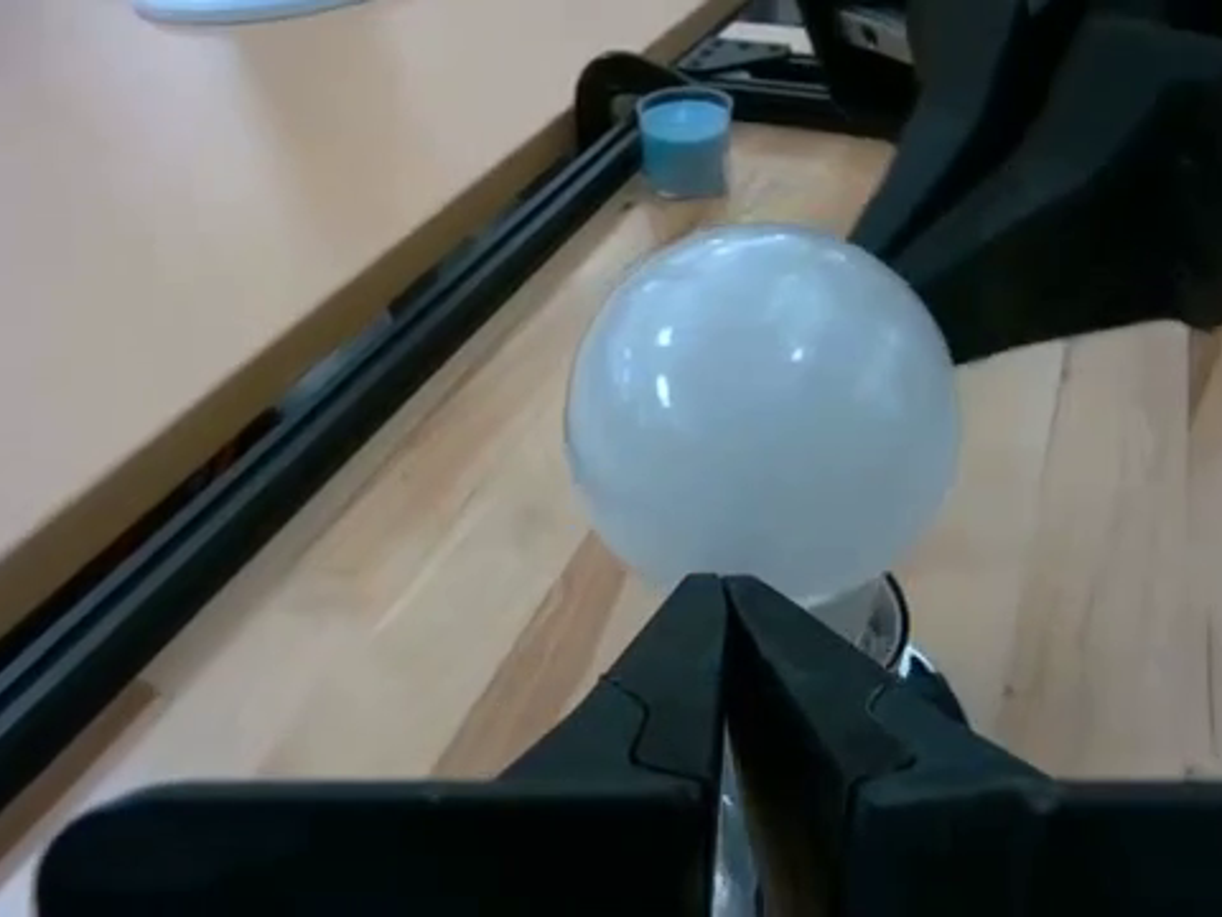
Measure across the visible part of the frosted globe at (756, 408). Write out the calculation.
Actual size ≈ 5.8 cm
Edges: (572, 386), (958, 434)
Size in pixels = sqrt((958 - 572)^2 + (434 - 386)^2) = 389 px
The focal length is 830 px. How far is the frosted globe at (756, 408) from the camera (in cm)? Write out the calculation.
Depth = focal length * actual size / size in pixels = 830 * 5.8 / 389 = 12.4 cm
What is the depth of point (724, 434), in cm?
11.4
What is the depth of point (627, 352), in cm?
12.1
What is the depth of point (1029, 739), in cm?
22.2
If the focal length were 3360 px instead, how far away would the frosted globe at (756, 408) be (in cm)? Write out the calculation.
Depth = focal length * actual size / size in pixels = 3360 * 5.8 / 389 = 50.1 cm
